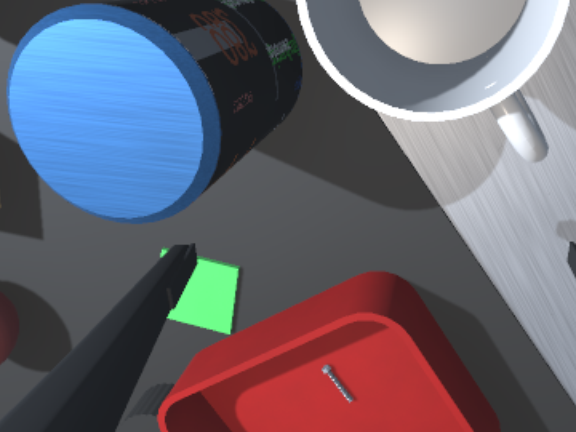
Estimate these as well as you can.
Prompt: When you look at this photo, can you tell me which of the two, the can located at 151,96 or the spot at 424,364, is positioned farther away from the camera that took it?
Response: spot at 424,364

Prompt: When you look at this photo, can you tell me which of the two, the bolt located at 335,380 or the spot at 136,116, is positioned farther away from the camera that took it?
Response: bolt located at 335,380

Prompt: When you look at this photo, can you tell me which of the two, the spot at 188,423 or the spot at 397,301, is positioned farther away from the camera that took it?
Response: spot at 188,423

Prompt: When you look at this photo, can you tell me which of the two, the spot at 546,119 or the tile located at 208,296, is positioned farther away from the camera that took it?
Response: tile located at 208,296

